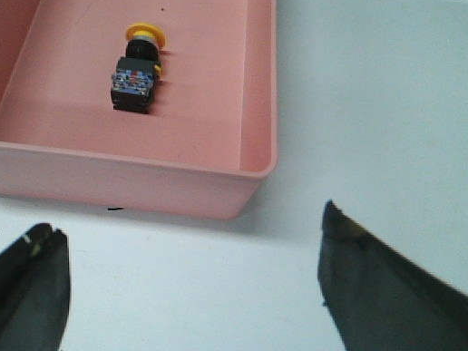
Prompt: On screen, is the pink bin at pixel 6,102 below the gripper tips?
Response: no

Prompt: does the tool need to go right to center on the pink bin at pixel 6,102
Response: no

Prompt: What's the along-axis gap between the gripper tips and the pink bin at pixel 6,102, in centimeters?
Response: approx. 29.0 cm

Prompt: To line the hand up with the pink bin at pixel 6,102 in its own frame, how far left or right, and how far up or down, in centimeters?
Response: 16.4 cm left; 4.8 cm down

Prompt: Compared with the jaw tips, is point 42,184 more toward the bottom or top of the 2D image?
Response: top

